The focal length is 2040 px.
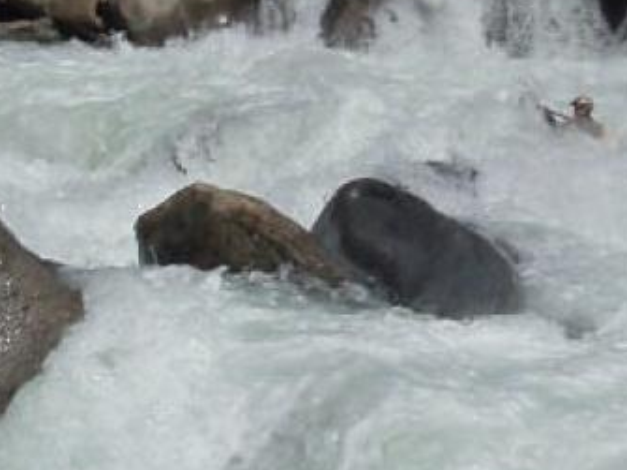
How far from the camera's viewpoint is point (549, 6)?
17.1 m

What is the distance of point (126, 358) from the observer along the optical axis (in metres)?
8.21

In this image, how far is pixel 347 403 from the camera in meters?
7.93

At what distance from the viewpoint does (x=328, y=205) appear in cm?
1054

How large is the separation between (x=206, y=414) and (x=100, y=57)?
817 centimetres

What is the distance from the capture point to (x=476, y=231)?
10.8 meters

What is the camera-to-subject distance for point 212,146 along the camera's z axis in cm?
1333

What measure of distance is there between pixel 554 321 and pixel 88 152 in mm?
4731

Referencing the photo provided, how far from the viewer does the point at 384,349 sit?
345 inches

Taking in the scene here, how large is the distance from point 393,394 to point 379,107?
601 centimetres

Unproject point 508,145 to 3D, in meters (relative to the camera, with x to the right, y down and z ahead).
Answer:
(1.26, -0.58, 13.25)

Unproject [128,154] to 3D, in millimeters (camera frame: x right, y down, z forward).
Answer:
(-1234, -536, 13554)

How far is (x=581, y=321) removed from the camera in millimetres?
10049

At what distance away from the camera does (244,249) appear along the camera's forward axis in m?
9.50

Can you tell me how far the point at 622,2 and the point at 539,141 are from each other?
4077mm

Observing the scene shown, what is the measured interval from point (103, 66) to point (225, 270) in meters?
6.33

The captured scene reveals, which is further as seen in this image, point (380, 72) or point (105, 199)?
point (380, 72)

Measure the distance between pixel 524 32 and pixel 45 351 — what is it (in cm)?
954

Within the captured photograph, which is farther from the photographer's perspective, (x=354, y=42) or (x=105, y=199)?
(x=354, y=42)

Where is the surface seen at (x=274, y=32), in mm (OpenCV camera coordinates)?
(-326, -1674, 16877)
